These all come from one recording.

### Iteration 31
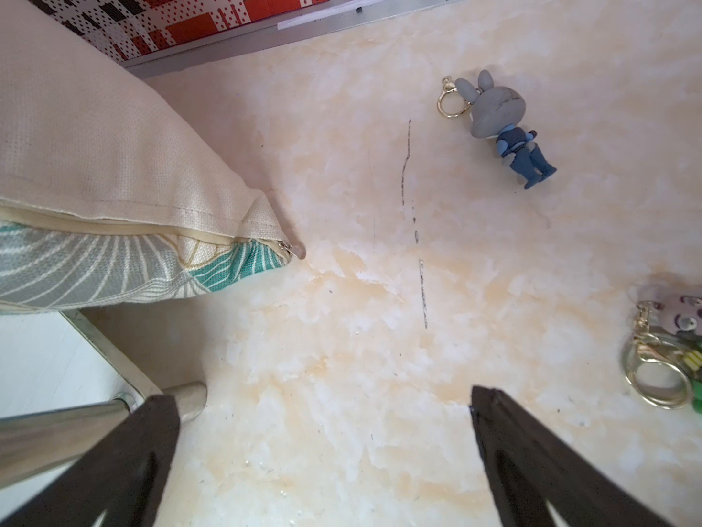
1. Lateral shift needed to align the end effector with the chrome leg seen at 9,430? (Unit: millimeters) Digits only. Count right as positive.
-144

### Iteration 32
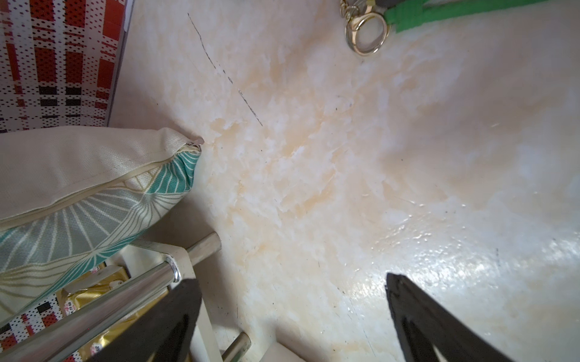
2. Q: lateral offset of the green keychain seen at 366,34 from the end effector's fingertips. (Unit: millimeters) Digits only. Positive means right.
49
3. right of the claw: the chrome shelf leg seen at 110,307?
no
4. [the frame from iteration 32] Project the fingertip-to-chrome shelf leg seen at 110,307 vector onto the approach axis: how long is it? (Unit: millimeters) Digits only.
62
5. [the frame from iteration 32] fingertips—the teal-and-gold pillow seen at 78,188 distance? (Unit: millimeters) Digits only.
229
